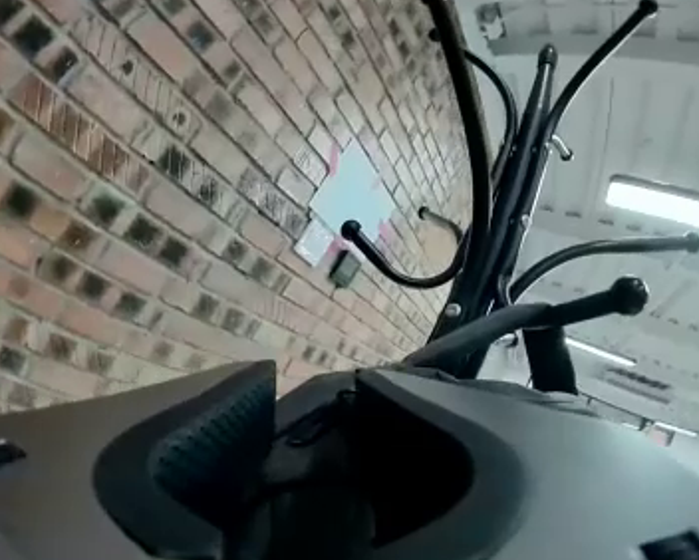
camera depth of the spot at pixel (273, 195): 22.0 inches
spatial distance the spot at pixel (62, 147) to the spot at pixel (485, 279): 20.5 inches
the spot at pixel (485, 279) observed depth: 9.3 inches
